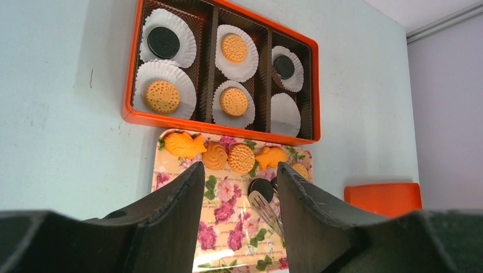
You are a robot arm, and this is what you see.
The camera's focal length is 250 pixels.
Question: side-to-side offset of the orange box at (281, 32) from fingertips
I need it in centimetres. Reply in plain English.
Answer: The left/right gap between the gripper fingers and the orange box at (281, 32) measures 7cm right.

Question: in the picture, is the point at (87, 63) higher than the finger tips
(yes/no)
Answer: Yes.

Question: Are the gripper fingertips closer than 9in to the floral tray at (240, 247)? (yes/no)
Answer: no

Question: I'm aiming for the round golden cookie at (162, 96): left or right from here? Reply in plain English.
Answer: To center on the round golden cookie at (162, 96), the arm must translate left.

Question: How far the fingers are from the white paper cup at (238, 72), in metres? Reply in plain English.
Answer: Measured from the fingertips, the white paper cup at (238, 72) is 0.30m away.

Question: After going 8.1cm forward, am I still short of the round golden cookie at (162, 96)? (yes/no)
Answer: yes

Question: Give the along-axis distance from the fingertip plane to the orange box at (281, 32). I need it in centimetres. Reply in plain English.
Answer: Measured along the approach axis, the fingertips are short of the orange box at (281, 32) by 35cm.

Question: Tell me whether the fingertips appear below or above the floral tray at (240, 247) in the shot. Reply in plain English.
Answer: In the shot, the fingertips are above the floral tray at (240, 247).

